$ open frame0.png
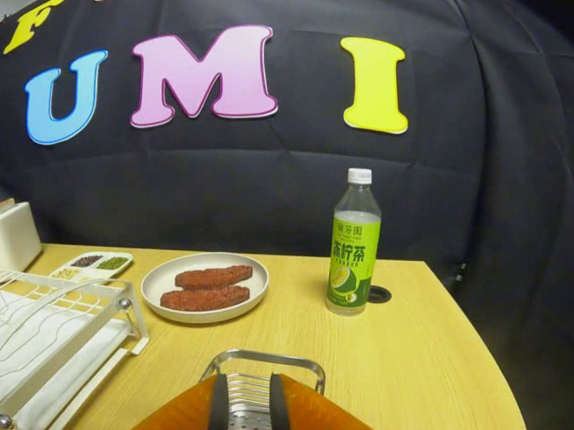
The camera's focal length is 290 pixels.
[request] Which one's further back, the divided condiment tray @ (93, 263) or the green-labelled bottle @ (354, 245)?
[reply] The divided condiment tray.
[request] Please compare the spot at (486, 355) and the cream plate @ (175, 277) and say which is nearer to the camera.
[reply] The spot at (486, 355).
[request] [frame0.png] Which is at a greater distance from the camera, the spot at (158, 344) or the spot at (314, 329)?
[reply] The spot at (314, 329).
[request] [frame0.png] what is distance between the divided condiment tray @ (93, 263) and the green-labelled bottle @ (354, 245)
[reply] ~19 inches.
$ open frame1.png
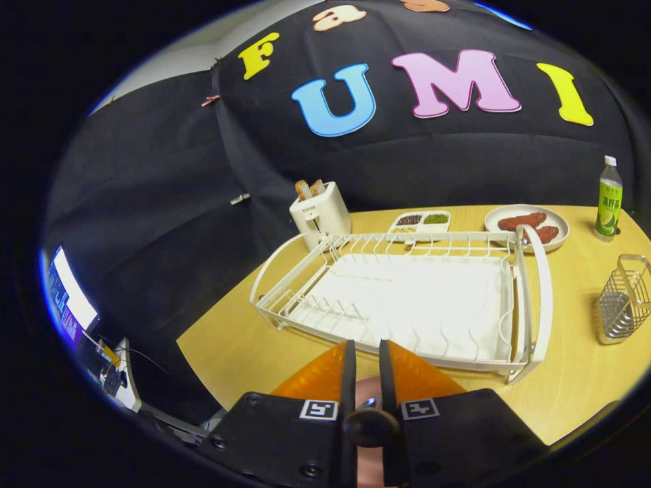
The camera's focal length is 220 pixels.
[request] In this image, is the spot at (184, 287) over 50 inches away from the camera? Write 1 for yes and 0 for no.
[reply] 0
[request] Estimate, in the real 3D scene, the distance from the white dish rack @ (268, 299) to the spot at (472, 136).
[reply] ~27 inches.
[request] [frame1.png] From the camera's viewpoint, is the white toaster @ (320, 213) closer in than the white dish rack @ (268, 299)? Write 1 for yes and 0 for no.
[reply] 0
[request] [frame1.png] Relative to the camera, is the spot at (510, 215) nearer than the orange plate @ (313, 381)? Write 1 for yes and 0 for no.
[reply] 0
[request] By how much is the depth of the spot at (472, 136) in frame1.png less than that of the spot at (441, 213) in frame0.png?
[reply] 8 inches.
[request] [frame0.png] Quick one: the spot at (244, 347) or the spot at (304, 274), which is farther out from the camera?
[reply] The spot at (304, 274).
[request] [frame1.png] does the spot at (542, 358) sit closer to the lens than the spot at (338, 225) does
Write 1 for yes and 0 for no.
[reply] 1
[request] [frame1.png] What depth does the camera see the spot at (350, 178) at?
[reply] ~29 inches.
